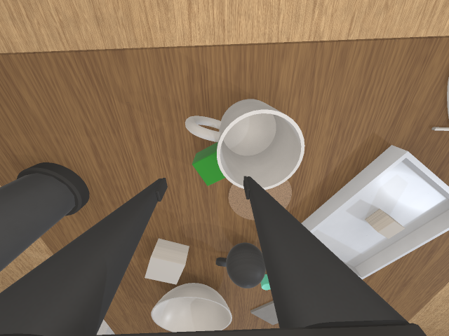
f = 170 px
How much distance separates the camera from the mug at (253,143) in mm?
232 mm
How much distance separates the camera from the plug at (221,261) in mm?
344 mm
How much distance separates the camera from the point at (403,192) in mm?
271 mm
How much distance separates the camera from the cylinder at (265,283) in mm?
362 mm
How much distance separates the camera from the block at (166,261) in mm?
298 mm
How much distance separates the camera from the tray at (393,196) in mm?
275 mm
